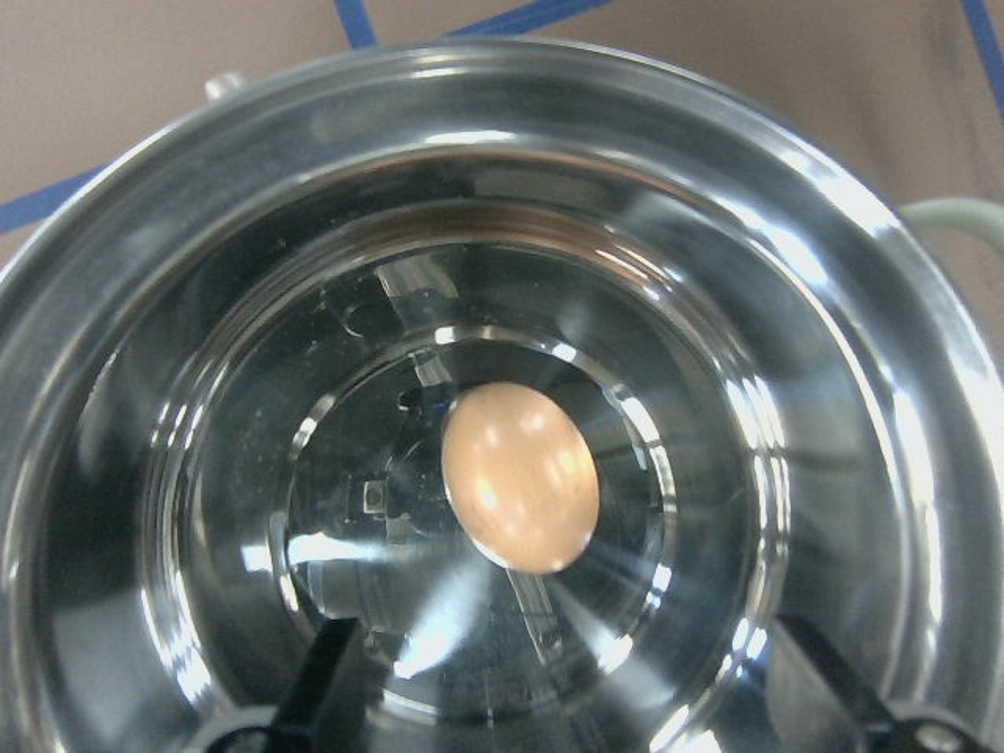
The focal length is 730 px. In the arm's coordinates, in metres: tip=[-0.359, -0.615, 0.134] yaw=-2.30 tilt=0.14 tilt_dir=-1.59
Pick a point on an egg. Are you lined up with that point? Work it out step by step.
Egg: at (521, 479)
Where the gripper would land: (519, 549)
Error right in the picture ≈ 0.001 m
Error up in the picture ≈ 0.023 m
Picture right, in the arm's axes = (cos(yaw), sin(yaw)) = (cos(-2.30), sin(-2.30)) = (-0.666, -0.746)
Picture up, in the arm's axes = (-sin(yaw), cos(yaw)) = (0.746, -0.666)
Move = error right × picture right + error up × picture up = 0.001 × (-0.666, -0.746) + 0.023 × (0.746, -0.666) = (0.016, -0.016) m
New position = tip + move = (-0.359, -0.615) + (0.016, -0.016) = (-0.343, -0.631) m
Distance to move = √(0.016² + (-0.016)²) = 0.023 m
Lined up (within 0.02 m)? 0.023 ≥ 0.02, so no
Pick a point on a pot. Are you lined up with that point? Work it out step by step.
Pot: at (231, 239)
Where the gripper would land: (519, 549)
Error right in the picture ≈ -0.072 m
Error up in the picture ≈ 0.090 m
Picture right, in the arm's axes = (cos(yaw), sin(yaw)) = (cos(-2.30), sin(-2.30)) = (-0.666, -0.746)
Picture up, in the arm's axes = (-sin(yaw), cos(yaw)) = (0.746, -0.666)
Move = error right × picture right + error up × picture up = -0.072 × (-0.666, -0.746) + 0.090 × (0.746, -0.666) = (0.115, -0.006) m
New position = tip + move = (-0.359, -0.615) + (0.115, -0.006) = (-0.244, -0.621) m
Distance to move = √(0.115² + (-0.006)²) = 0.115 m
Lined up (within 0.02 m)? 0.115 ≥ 0.02, so no
